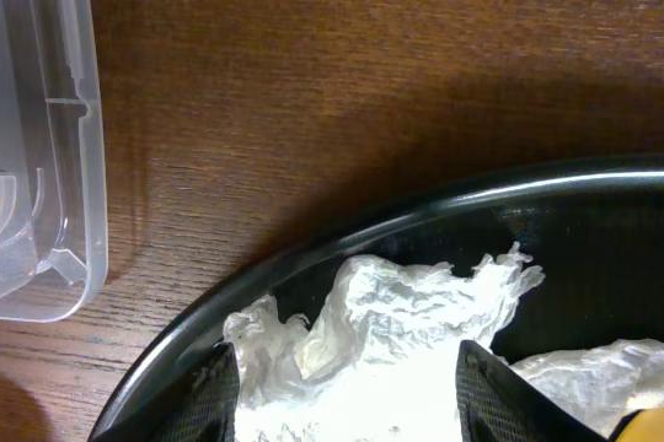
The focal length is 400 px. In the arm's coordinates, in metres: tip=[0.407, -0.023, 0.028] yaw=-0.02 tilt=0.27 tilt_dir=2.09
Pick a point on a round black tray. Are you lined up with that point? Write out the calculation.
Round black tray: at (626, 222)
Going straight down, the gripper lands at: (355, 333)
Offset right in the picture: about 0.072 m
Offset up in the picture: about 0.029 m
Picture right, in the arm's axes = (cos(yaw), sin(yaw)) = (cos(-0.02), sin(-0.02)) = (1.000, -0.020)
Picture up, in the arm's axes = (-sin(yaw), cos(yaw)) = (0.020, 1.000)
Move = offset right * picture right + offset up * picture up = 0.072 * (1.000, -0.020) + 0.029 * (0.020, 1.000) = (0.073, 0.028) m
New position = tip + move = (0.407, -0.023) + (0.073, 0.028) = (0.480, 0.005) m
Length of the move = sqrt(0.073^2 + 0.028^2) = 0.078 m
Lined up (within 0.02 m)? 0.078 >= 0.02, so no
